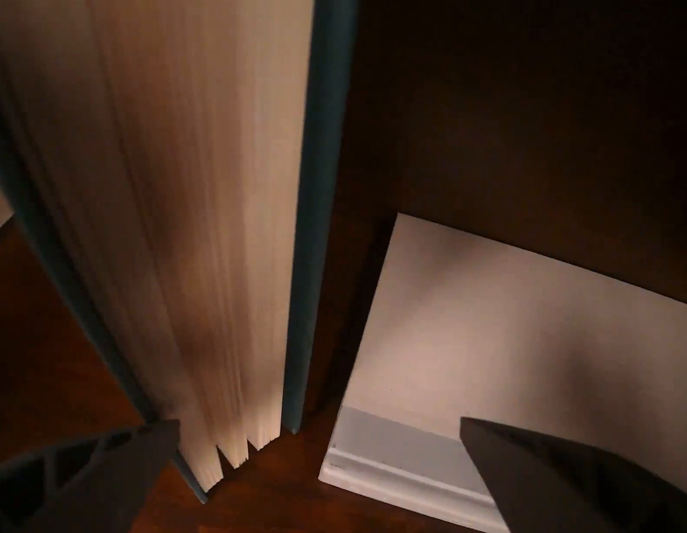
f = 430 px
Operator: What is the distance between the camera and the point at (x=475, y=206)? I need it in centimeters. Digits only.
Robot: 29.9
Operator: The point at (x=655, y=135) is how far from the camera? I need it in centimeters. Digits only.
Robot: 22.8
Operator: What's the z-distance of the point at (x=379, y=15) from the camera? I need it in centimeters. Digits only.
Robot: 22.8
